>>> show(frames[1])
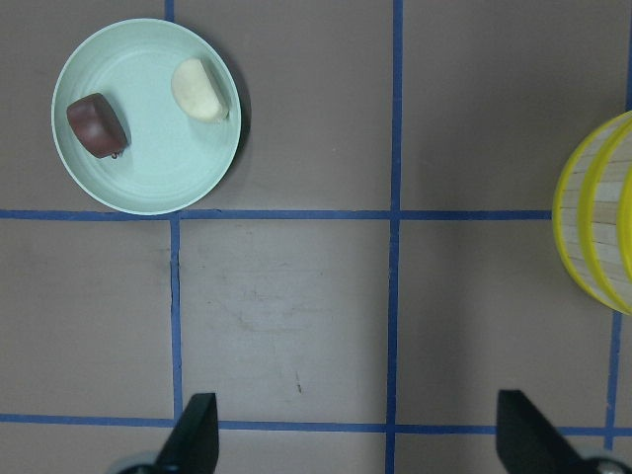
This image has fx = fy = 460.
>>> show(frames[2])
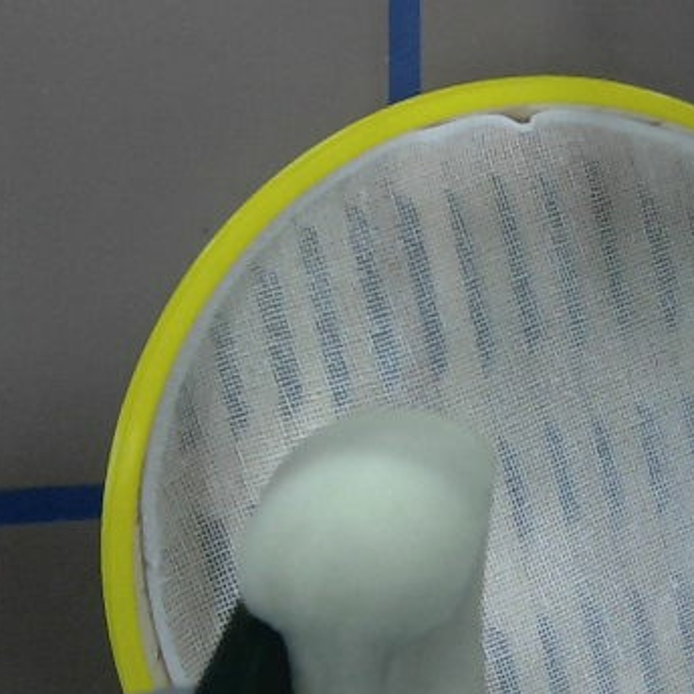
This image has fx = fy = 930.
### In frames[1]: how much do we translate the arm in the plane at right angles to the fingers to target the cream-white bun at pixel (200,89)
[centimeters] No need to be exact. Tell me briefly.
About 13 centimetres left and 17 centimetres up.

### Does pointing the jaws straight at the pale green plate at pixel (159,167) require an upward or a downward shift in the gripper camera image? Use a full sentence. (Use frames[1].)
It has to go up to point at the pale green plate at pixel (159,167).

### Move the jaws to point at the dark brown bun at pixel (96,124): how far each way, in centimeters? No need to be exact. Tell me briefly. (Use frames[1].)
The offset is 24 centimetres left and 14 centimetres up.

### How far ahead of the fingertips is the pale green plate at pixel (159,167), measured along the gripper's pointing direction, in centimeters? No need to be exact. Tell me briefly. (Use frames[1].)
It's 35 centimetres.

